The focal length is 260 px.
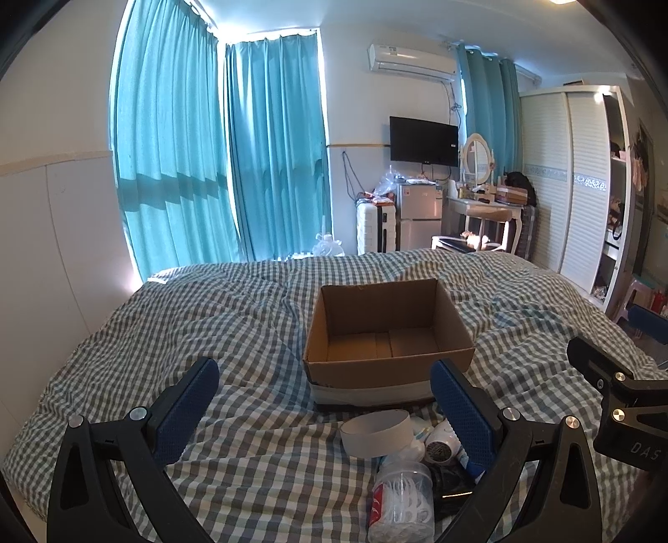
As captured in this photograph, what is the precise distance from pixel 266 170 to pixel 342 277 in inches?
77.87

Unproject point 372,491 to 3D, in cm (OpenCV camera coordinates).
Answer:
(5.0, 21.6, 20.4)

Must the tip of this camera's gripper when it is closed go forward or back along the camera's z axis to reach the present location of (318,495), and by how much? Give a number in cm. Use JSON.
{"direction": "forward", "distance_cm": 5.3}

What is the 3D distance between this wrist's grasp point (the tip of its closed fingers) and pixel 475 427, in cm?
8.4

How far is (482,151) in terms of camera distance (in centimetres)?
203.3

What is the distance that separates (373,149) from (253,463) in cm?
246.9

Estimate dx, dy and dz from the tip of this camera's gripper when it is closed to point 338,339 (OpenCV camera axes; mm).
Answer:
(28, 68, 362)

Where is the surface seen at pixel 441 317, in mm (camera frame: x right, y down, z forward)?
(205, 53, 413)

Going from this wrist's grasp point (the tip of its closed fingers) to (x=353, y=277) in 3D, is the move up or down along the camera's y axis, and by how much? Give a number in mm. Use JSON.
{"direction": "up", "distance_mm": 61}

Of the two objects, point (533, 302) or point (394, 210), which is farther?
point (394, 210)

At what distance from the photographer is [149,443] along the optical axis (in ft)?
0.175

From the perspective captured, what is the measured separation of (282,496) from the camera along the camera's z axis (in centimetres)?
17.2

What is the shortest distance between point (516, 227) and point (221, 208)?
2.802m

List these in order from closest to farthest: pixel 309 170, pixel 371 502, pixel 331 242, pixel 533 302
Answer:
pixel 371 502, pixel 533 302, pixel 331 242, pixel 309 170

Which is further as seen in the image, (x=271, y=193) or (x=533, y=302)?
(x=271, y=193)

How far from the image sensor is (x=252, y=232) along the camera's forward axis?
2.475 meters

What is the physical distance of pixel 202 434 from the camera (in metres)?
0.227

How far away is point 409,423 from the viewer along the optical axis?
248mm

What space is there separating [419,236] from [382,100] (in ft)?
4.467

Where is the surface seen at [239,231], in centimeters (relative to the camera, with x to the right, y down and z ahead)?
(-82.9, -54.2, 237.9)

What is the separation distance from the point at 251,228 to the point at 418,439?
2.482 m

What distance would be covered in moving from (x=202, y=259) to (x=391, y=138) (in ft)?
6.226

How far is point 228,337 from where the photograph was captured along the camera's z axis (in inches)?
16.17

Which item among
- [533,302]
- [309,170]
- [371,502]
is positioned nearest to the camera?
[371,502]

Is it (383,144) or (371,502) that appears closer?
(371,502)

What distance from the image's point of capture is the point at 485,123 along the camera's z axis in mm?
1917

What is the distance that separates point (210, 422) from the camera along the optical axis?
242mm
